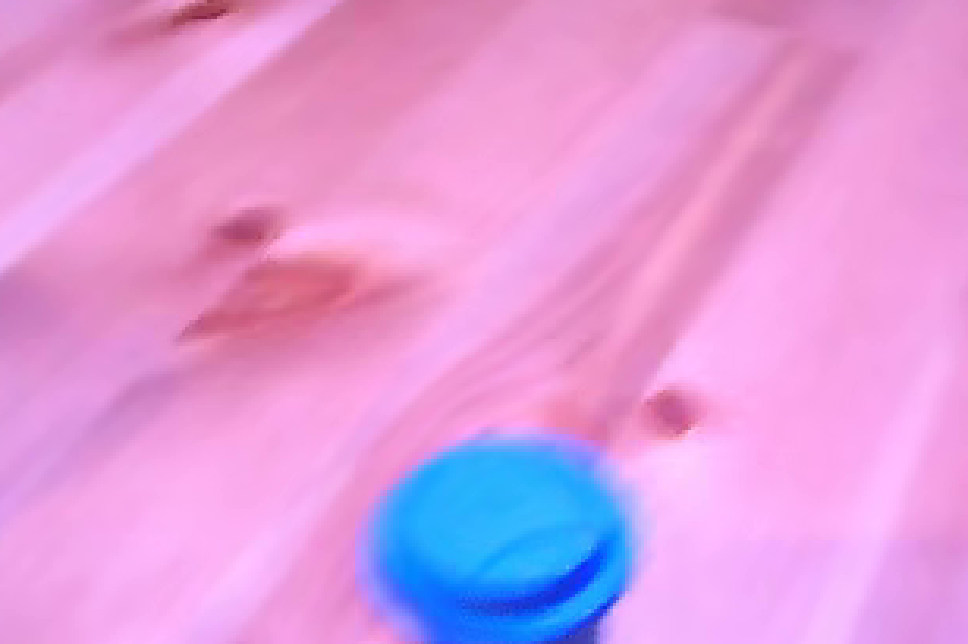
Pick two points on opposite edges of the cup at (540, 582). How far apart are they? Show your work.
Physical size ≈ 3.1 cm
Edges: (421, 641), (630, 539)
Size in pixels = √((630 − 421)² + (641 − 539)²) = 233 px
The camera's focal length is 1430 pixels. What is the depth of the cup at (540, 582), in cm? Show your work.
Distance = focal length × physical size ÷ size in pixels = 1430 × 3.1 ÷ 233 = 19.0 cm
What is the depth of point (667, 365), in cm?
27.6
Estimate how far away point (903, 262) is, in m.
0.299
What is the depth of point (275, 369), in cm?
27.8
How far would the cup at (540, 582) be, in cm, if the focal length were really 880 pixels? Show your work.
Distance = focal length × physical size ÷ size in pixels = 880 × 3.1 ÷ 233 = 11.7 cm
